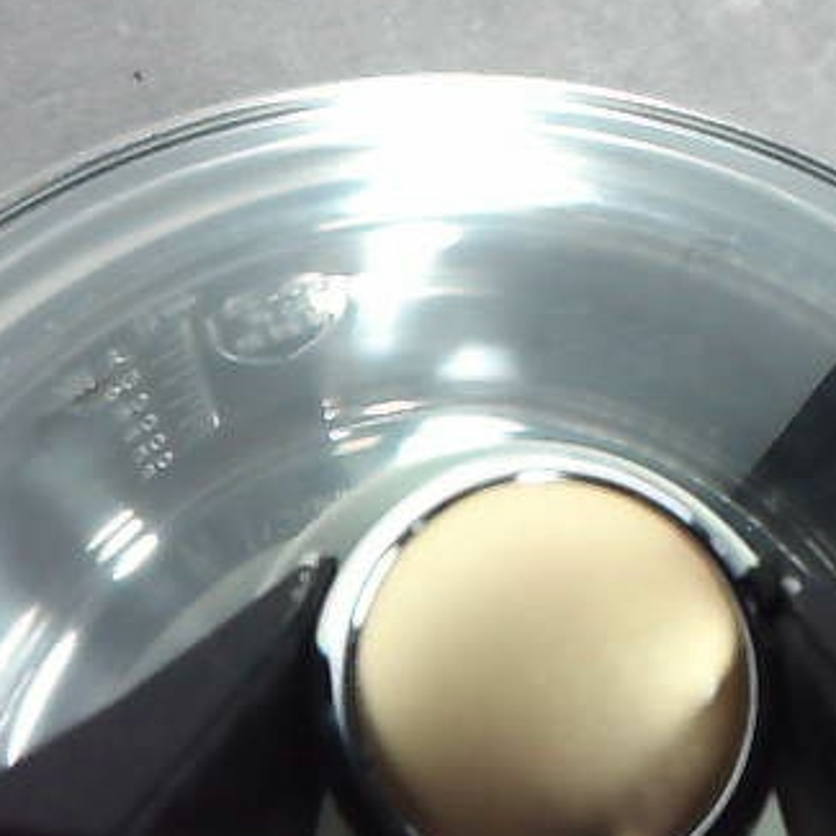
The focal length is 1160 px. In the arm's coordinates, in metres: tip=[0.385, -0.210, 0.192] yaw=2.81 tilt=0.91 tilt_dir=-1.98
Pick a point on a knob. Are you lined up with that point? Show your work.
Knob: pixel (549, 677)
Where the gripper would land, going straight down: (543, 592)
Offset right in the image ≈ -0.001 m
Offset up in the image ≈ -0.014 m
Image right, in the arm's axes = (cos(yaw), sin(yaw)) = (cos(2.81), sin(2.81)) = (-0.946, 0.326)
Image up, in the arm's axes = (-sin(yaw), cos(yaw)) = (-0.326, -0.946)
Move = offset right * image right + offset up * image up = -0.001 * (-0.946, 0.326) + (-0.014) * (-0.326, -0.946) = (0.006, 0.013) m
Target = tip + move = (0.385, -0.210) + (0.006, 0.013) = (0.391, -0.197) m
Length of the move = sqrt(0.006^2 + 0.013^2) = 0.014 m
Lined up (within 0.02 m)? 0.014 < 0.02, so yes
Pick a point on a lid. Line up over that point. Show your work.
Lid: pixel (91, 384)
Where the gripper would land, going straight down: (543, 592)
Offset right in the image ≈ -0.075 m
Offset up in the image ≈ 0.059 m
Image right, in the arm's axes = (cos(yaw), sin(yaw)) = (cos(2.81), sin(2.81)) = (-0.946, 0.326)
Image up, in the arm's axes = (-sin(yaw), cos(yaw)) = (-0.326, -0.946)
Move = offset right * image right + offset up * image up = -0.075 * (-0.946, 0.326) + 0.059 * (-0.326, -0.946) = (0.052, -0.080) m
Target = tip + move = (0.385, -0.210) + (0.052, -0.080) = (0.437, -0.290) m
Length of the move = sqrt(0.052^2 + (-0.080)^2) = 0.095 m
Lined up before moving (within 0.02 m)? 0.095 >= 0.02, so no
